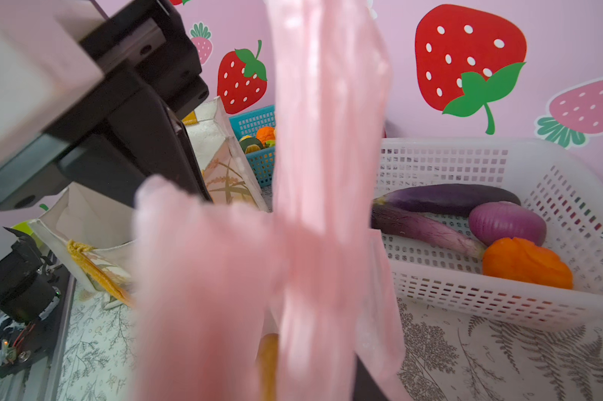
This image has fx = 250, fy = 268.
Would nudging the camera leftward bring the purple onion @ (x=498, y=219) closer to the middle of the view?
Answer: No
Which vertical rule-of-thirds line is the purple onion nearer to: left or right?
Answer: Right
